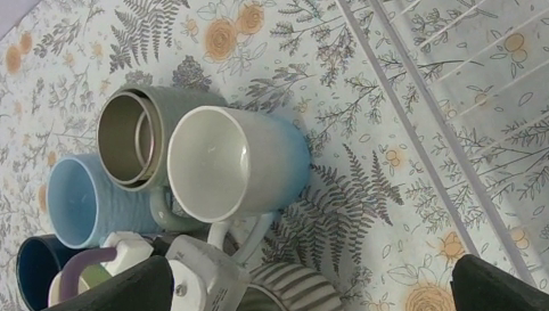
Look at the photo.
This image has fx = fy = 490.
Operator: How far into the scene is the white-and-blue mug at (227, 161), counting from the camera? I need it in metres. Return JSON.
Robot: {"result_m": 0.454}
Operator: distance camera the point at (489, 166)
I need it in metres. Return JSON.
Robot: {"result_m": 0.337}
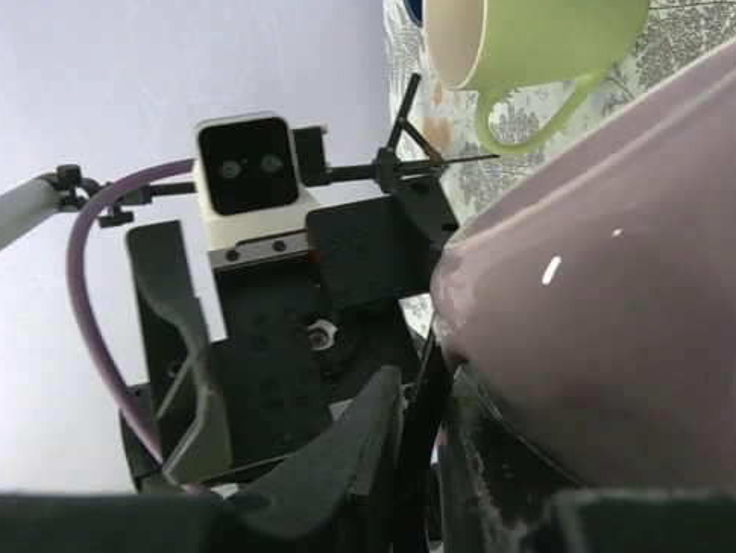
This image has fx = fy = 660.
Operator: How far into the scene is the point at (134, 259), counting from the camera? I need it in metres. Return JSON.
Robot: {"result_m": 0.247}
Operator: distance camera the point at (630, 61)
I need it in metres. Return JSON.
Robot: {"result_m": 0.357}
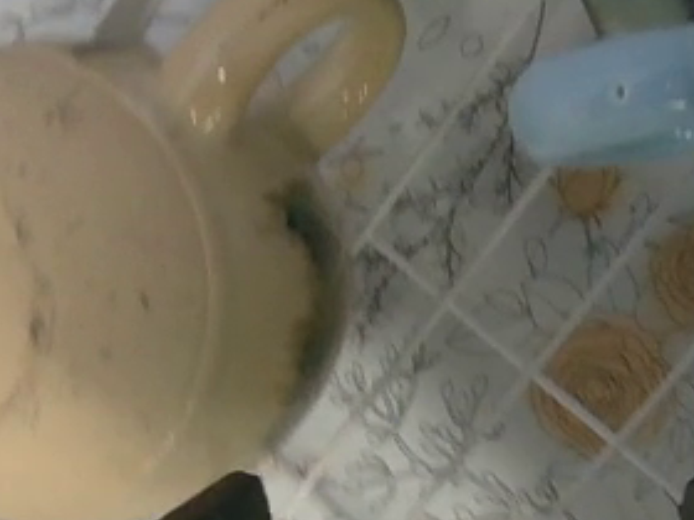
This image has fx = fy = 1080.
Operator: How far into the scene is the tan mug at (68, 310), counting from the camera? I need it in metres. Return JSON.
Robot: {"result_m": 0.187}
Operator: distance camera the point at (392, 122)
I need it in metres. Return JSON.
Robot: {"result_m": 0.304}
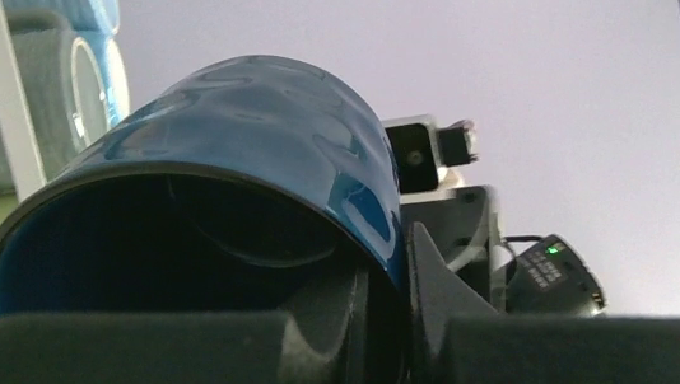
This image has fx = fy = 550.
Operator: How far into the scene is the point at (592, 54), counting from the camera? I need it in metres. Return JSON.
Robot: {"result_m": 0.804}
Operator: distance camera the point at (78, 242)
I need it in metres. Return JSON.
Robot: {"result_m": 0.140}
